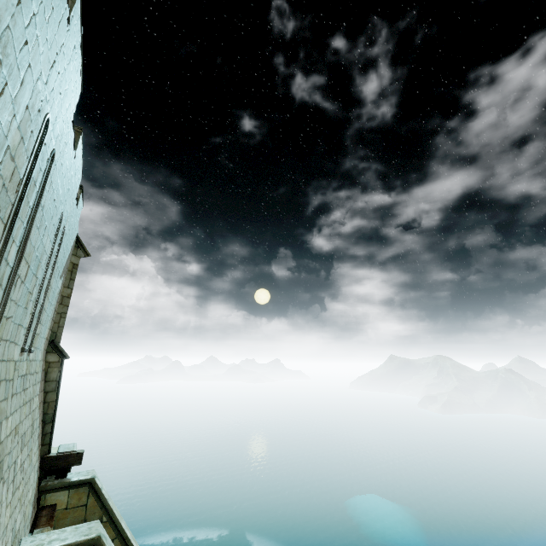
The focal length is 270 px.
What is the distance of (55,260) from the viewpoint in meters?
8.05

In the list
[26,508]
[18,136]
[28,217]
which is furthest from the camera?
[26,508]

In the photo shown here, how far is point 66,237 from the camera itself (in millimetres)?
9125

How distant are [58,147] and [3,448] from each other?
590 cm

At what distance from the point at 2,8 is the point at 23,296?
480 centimetres

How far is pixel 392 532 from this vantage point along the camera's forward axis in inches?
2813

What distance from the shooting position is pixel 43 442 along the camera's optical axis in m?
9.87

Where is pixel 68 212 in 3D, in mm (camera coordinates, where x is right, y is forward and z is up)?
(-6262, 8367, 1870)

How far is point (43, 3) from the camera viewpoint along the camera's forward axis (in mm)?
3400

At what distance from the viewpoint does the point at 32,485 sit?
8.41 metres

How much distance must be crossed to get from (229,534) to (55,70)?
10541 cm

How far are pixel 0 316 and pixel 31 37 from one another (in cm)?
398

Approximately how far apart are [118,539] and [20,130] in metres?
13.8

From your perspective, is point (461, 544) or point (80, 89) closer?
point (80, 89)

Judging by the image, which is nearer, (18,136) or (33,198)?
(18,136)

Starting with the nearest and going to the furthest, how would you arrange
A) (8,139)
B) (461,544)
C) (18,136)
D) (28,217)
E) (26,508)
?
(8,139) → (18,136) → (28,217) → (26,508) → (461,544)

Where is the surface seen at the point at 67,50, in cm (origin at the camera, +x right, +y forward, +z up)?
(-359, 478, 389)

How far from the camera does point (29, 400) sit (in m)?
7.34

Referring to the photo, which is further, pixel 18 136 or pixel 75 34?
pixel 75 34

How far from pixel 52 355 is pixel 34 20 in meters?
10.9

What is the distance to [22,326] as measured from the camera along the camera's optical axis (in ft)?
19.5

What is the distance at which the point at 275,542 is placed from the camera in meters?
77.8

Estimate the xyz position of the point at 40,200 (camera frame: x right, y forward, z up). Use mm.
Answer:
(-4334, 5090, 1360)
